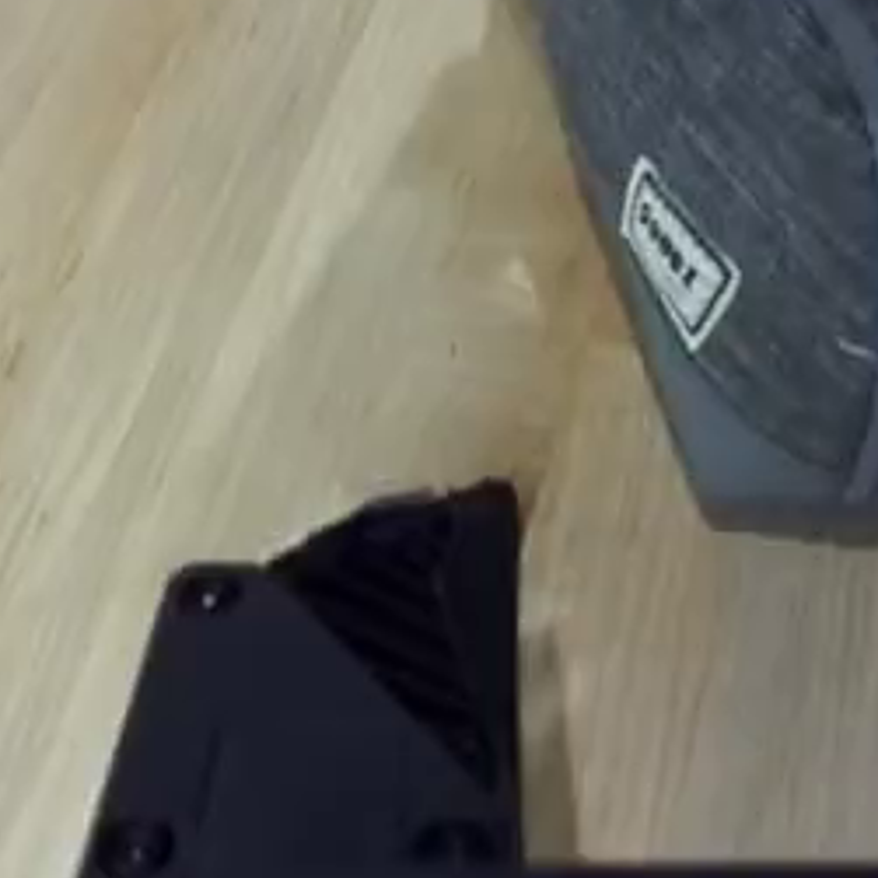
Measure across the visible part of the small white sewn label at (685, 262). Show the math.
Actual size ≈ 3.5 cm
Opposite edges: (632, 168), (720, 324)
Size in pixels = √((720 - 632)² + (324 - 168)²) = 179 px
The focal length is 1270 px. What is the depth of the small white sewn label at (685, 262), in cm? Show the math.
Distance = focal length · actual size / size in pixels = 1270 · 3.5 / 179 = 24.8 cm
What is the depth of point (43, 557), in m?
0.304
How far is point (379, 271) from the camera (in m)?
0.329
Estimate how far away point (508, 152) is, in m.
0.342
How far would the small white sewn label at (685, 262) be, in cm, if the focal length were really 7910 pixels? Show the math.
Distance = focal length · actual size / size in pixels = 7910 · 3.5 / 179 = 154.7 cm
